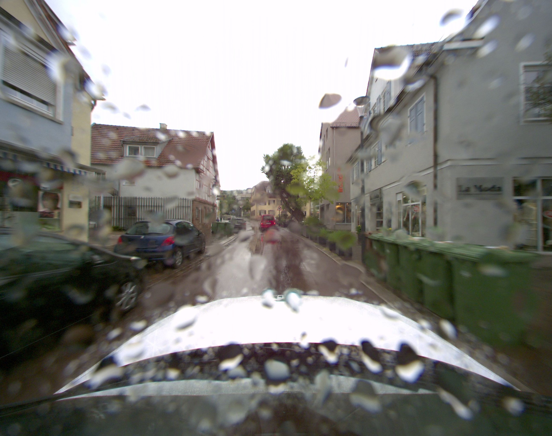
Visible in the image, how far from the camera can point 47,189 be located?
26.3 feet

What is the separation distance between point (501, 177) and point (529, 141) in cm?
114

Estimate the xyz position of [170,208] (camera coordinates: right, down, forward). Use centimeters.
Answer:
(-963, -69, 1821)

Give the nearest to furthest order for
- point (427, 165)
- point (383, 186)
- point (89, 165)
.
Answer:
point (427, 165), point (89, 165), point (383, 186)

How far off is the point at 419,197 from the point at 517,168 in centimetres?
249

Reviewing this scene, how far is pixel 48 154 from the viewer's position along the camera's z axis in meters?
6.18

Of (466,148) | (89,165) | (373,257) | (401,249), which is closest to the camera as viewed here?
(401,249)

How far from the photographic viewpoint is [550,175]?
587 centimetres

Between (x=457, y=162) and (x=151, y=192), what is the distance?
20286 millimetres

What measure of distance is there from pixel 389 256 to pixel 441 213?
3644 millimetres

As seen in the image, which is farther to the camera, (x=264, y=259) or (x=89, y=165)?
(x=89, y=165)

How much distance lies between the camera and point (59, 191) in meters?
7.24

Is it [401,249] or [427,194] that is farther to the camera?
[427,194]

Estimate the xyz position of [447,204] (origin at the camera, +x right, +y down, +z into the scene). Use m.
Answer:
(5.04, -0.38, 6.21)

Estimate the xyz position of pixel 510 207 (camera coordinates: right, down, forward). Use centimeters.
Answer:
(668, -28, 599)

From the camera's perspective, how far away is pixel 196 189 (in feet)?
63.3

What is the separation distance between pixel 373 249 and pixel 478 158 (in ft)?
14.6

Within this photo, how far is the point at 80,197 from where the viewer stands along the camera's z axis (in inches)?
313

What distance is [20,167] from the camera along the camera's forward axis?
21.3 feet

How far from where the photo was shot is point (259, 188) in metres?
63.7

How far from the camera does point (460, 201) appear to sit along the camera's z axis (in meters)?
6.12

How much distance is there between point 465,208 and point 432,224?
0.91 m

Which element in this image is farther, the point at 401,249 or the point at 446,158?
the point at 446,158
